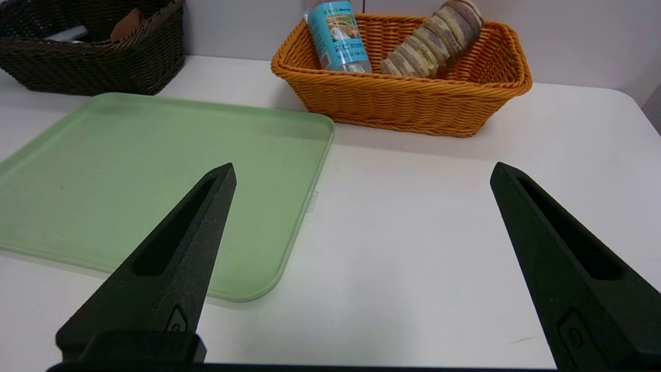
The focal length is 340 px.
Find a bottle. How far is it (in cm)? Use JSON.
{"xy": [329, 17], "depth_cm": 43.1}
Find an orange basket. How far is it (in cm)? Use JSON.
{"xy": [441, 106], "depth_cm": 37.7}
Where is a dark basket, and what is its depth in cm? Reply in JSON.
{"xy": [131, 65], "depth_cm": 46.0}
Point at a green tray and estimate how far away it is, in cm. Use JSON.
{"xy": [99, 177], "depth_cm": 39.0}
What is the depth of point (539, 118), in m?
0.458
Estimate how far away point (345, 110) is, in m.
0.429
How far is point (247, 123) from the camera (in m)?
0.463
